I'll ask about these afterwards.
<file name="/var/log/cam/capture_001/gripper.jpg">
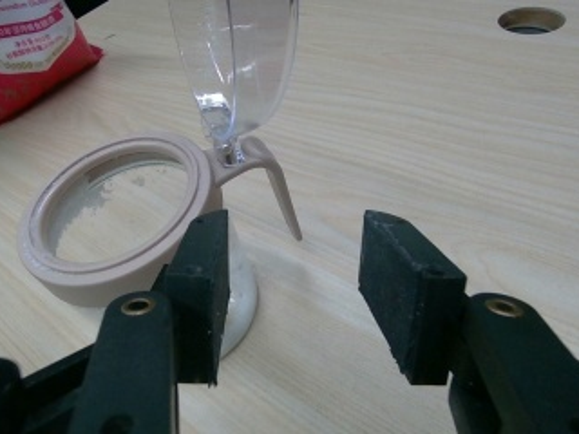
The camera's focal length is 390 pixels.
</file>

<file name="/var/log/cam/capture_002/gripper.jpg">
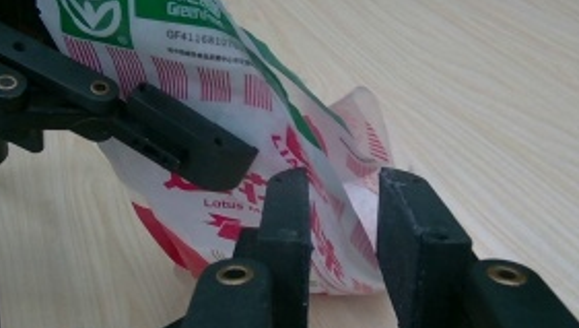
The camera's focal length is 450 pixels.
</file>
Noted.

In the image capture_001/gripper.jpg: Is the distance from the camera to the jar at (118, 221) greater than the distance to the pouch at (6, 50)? No
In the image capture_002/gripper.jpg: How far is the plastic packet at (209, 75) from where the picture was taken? About 131 mm from the camera.
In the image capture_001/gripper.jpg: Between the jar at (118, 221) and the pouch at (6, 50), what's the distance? Best guess: 300 mm.
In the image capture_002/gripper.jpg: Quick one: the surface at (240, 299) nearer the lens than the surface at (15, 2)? Yes
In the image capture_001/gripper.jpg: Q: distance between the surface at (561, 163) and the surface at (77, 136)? It's about 373 mm.
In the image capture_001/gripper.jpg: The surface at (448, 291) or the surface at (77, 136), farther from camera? Probably the surface at (77, 136).
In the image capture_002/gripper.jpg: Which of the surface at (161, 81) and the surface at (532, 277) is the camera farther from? The surface at (161, 81) lies farther out.
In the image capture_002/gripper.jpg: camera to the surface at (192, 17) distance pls Approximately 121 mm.
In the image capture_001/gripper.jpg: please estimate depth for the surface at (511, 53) I'd estimate 327 mm.
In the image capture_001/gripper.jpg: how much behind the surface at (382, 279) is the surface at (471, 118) Depth difference is 192 mm.
